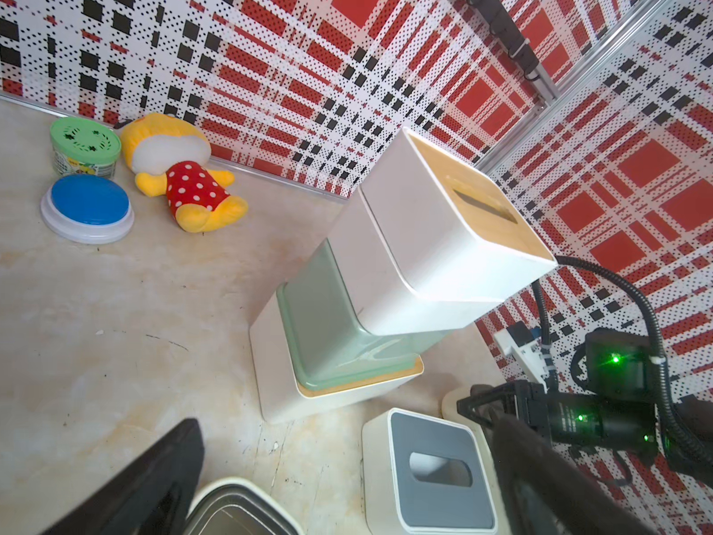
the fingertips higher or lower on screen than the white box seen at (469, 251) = lower
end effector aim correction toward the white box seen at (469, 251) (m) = right: 0.082, then up: 0.004
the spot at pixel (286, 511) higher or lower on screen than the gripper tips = lower
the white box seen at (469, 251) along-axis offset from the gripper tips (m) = 0.122
